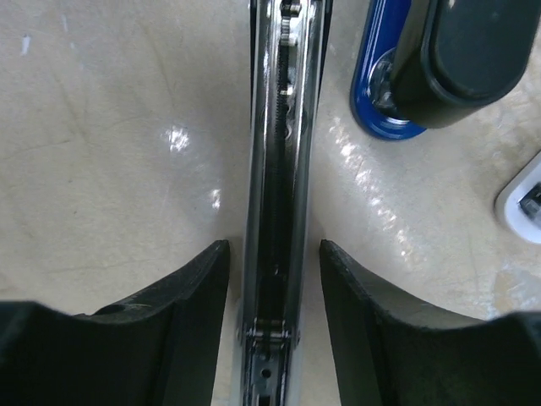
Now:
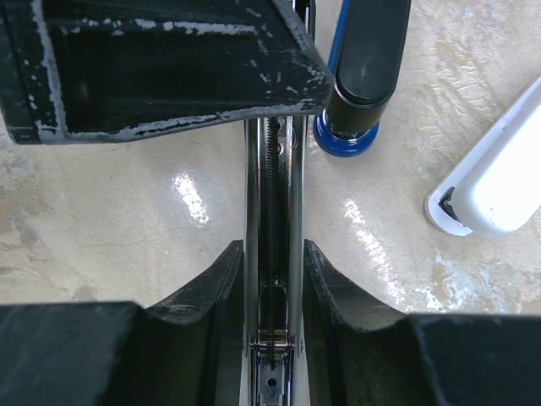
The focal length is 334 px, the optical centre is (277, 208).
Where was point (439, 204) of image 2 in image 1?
[518, 204]
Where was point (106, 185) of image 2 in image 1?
[64, 192]
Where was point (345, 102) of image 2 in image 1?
[441, 96]
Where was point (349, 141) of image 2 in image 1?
[405, 122]
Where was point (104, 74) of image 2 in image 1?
moved
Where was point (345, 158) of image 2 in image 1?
[393, 142]
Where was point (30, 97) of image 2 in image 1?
moved
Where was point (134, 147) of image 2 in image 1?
[95, 137]
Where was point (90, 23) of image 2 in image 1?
out of view
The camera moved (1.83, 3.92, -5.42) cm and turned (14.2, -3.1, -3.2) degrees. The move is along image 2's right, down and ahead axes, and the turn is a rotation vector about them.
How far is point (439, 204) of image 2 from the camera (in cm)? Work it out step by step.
In image 1: (518, 204)
Lens distortion: small
Corrected for the turn = (518, 204) rotated by (-14.2, 3.1, 3.2) degrees = (553, 305)
Disparity in x = 553 − 439 = 114 px
Pixels from centre = 553 − 277 = 276 px
Depth = (focal length × move right − pixels from centre × move ahead) ÷ disparity = (334 × 1.83 − 276 × (-5.42)) ÷ 114 = (611.22 − (-1495.92)) ÷ 114 = 2107.14 ÷ 114 = 18.5 cm
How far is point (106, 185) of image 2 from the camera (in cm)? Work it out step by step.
In image 1: (64, 192)
Lens distortion: small
Corrected for the turn = (64, 192) rotated by (-14.2, 3.1, 3.2) degrees = (85, 264)
Disparity in y = 264 − 185 = 79 px
Pixels from centre = 264 − 208 = 56 px
Depth = (focal length × move down − pixels from centre × move ahead) ÷ disparity = (334 × 3.92 − 56 × (-5.42)) ÷ 79 = (1309.28 − (-303.52)) ÷ 79 = 1612.8 ÷ 79 = 20.4 cm
